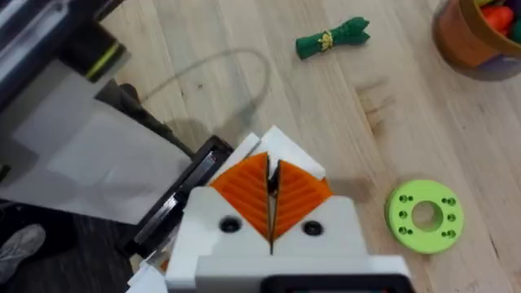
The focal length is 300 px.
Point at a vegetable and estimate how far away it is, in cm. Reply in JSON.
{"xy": [333, 37], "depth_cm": 39.5}
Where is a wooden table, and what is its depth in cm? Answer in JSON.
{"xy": [243, 49], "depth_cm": 42.1}
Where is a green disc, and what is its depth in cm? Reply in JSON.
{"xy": [424, 216], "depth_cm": 38.0}
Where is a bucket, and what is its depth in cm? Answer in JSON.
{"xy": [477, 37], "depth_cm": 32.7}
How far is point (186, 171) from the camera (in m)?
0.204
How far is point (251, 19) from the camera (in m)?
0.426
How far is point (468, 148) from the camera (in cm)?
39.1
